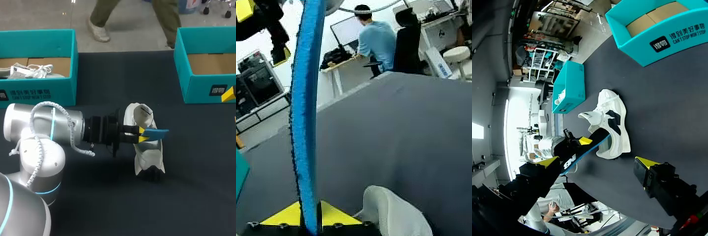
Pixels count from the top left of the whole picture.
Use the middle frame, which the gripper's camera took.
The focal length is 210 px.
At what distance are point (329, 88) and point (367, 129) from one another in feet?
8.487

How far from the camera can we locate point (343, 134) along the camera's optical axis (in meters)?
0.552

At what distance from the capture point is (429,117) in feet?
1.418

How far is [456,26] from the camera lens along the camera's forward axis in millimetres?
2907

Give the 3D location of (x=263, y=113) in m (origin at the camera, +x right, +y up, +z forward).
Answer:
(-1.304, 0.069, 2.863)

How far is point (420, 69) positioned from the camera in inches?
88.35

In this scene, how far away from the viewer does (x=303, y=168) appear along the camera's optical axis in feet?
0.260

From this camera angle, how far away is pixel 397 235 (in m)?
0.113

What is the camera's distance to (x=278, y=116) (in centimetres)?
293.2

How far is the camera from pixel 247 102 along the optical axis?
2418 millimetres

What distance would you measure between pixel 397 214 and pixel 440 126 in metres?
0.302

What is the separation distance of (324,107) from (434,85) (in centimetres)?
47.1

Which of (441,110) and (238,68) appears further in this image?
(238,68)

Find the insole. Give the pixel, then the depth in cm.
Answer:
(306, 67), 7.1 cm

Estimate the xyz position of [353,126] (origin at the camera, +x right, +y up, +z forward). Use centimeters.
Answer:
(-0.1, -2.3, 57.0)

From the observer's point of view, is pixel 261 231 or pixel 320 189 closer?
pixel 261 231

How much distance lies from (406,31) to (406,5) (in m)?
1.476

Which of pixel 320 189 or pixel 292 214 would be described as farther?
pixel 320 189
